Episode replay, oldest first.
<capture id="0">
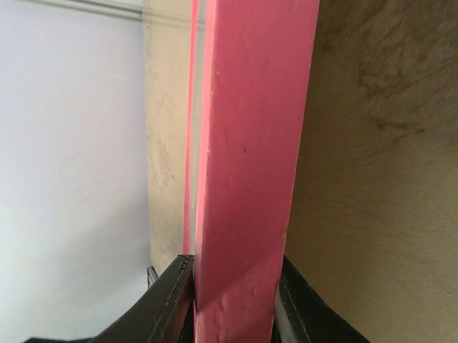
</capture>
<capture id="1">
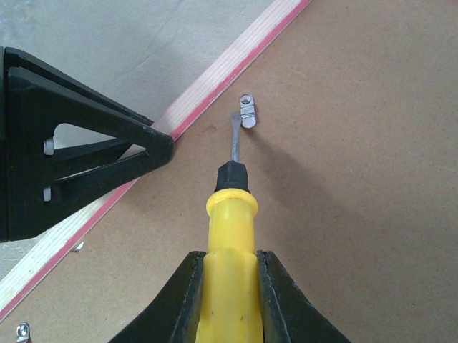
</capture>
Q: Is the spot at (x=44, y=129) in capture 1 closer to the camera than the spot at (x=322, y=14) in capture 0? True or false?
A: true
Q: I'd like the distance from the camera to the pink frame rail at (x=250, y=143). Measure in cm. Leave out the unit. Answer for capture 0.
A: 6.9
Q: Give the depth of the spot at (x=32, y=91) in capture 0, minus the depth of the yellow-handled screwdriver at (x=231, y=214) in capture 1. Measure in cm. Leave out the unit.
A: 57.6
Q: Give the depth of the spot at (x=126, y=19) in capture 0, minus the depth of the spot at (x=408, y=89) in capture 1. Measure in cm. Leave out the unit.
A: 60.7
